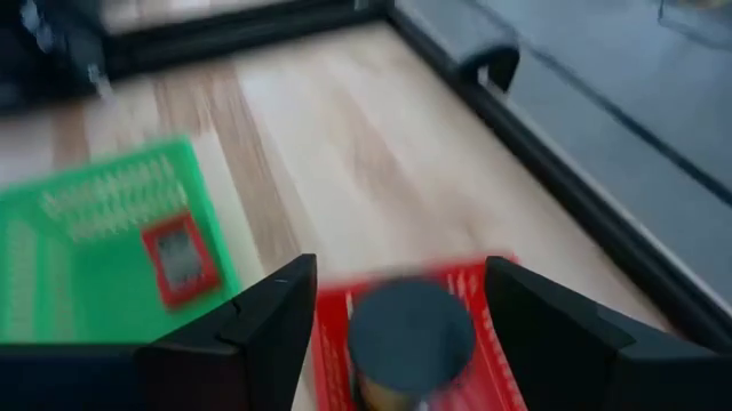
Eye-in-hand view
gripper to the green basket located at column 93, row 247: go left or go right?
left
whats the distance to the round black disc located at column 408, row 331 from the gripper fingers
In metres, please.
0.035
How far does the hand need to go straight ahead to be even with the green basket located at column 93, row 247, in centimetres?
13.7
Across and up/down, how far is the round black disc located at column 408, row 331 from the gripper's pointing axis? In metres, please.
right: 0.005, down: 0.032
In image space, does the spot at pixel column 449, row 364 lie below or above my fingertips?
below
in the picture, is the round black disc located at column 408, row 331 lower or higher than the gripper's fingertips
lower
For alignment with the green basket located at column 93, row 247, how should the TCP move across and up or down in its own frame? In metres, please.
left: 0.203, down: 0.061
